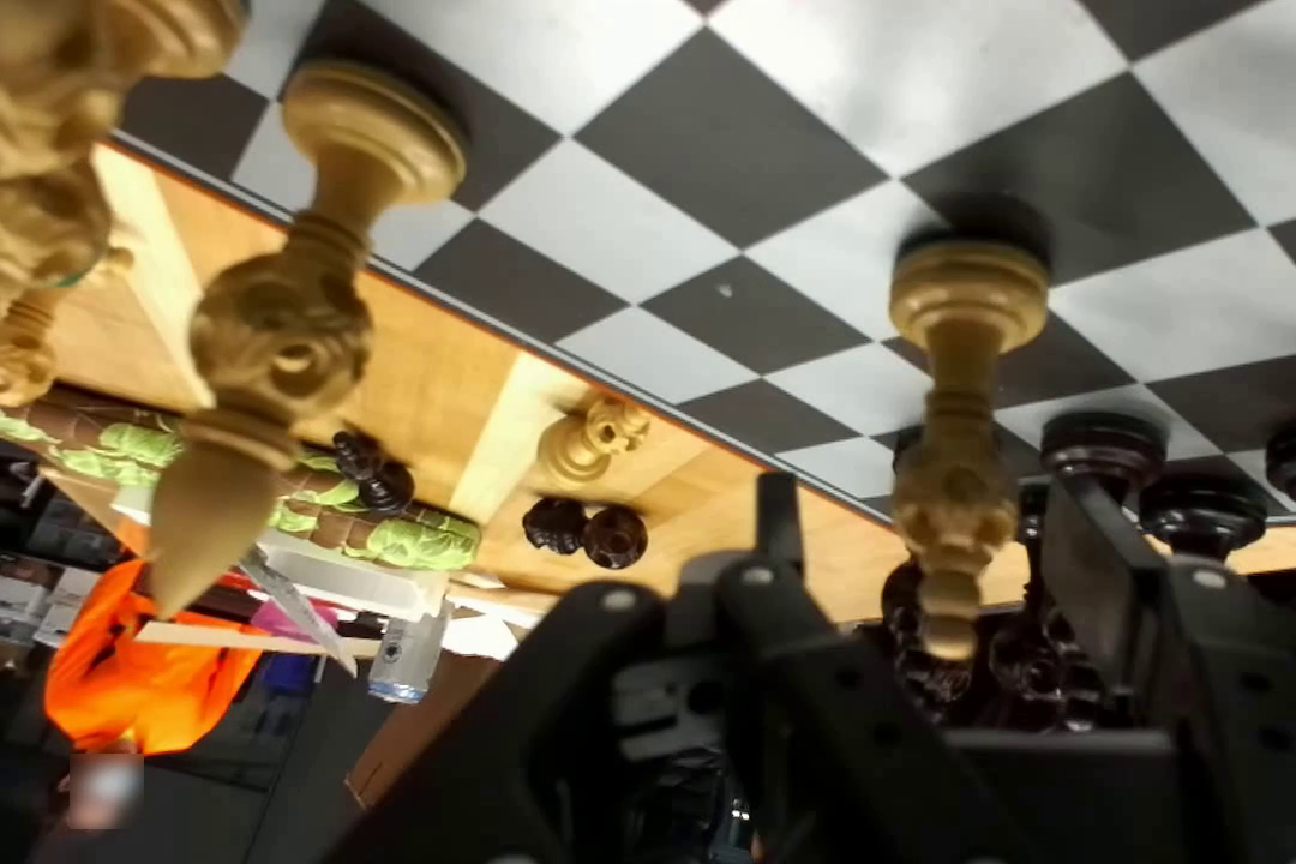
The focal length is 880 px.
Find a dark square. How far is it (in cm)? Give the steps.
Location: (706, 133)
Edges: (639, 81), (805, 216)
Size in the image = √((805 − 639)² + (216 − 81)²) = 214 px
True size ≈ 3.7 cm
Depth = focal length × true size ÷ size in the image = 880 × 3.7 ÷ 214 = 15.2 cm
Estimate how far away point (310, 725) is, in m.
4.128
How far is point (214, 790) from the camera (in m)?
3.890
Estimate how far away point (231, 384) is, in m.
0.128
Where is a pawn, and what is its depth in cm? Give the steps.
Location: (616, 538)
Edges: (593, 561), (638, 516)
Size in the image = √((638 − 593)² + (561 − 516)²) = 64 px
True size ≈ 3.2 cm
Depth = focal length × true size ÷ size in the image = 880 × 3.2 ÷ 64 = 44.0 cm
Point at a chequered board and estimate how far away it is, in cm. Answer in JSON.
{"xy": [1255, 160], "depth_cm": 12.3}
